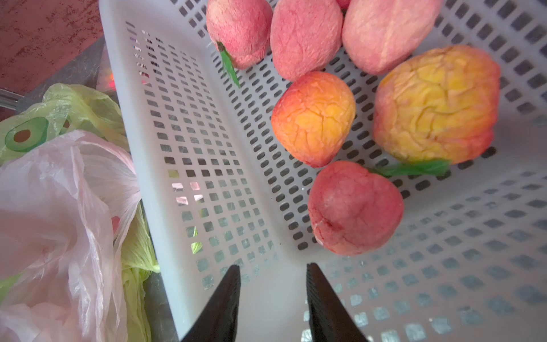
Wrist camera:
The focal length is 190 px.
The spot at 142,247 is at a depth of 23.9 cm.
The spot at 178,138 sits 16.3 cm from the camera.
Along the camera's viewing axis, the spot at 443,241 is 13.5 cm out.
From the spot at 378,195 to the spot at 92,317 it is 31.3 cm.
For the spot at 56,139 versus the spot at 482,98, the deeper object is the spot at 56,139.
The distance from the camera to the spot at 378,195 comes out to 12.7 cm.
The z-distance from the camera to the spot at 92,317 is 21.1 cm.
